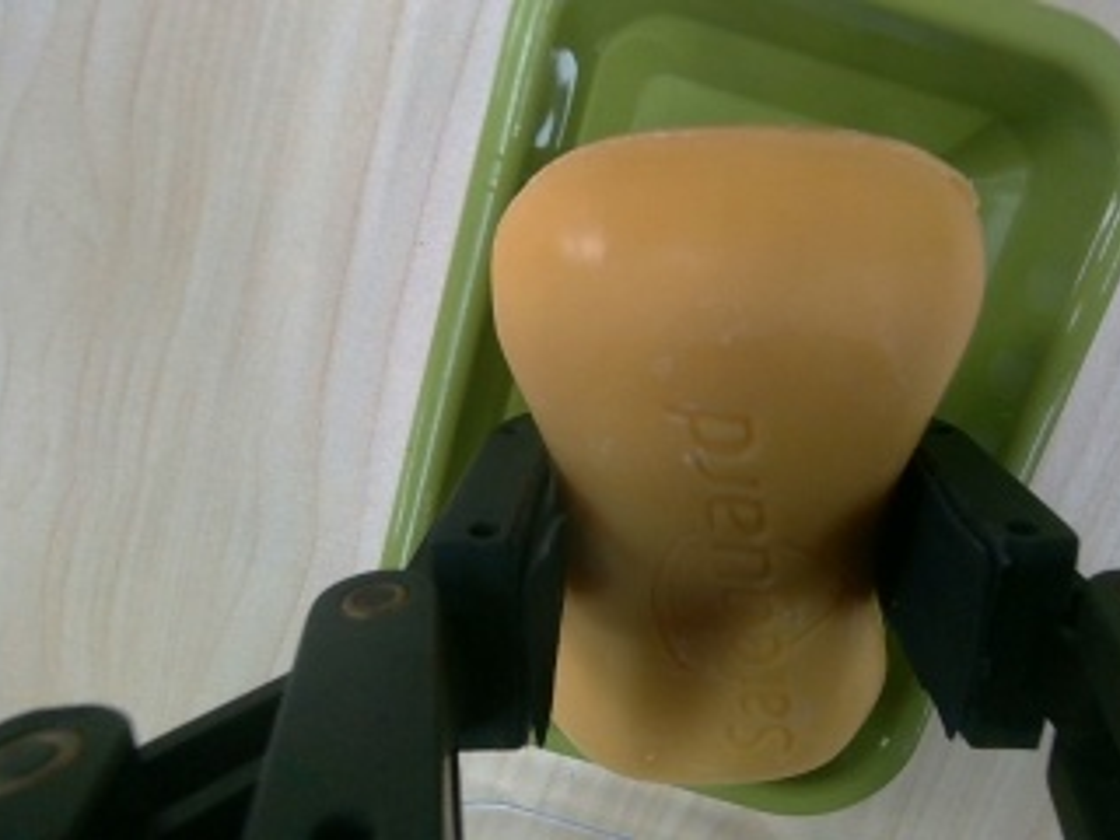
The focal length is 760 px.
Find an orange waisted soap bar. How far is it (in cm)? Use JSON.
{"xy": [736, 267], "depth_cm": 7.0}
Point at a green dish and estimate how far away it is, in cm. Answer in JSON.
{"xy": [988, 78], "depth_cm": 10.9}
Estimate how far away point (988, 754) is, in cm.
16.3
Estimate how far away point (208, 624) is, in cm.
16.5
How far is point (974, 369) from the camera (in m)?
0.119
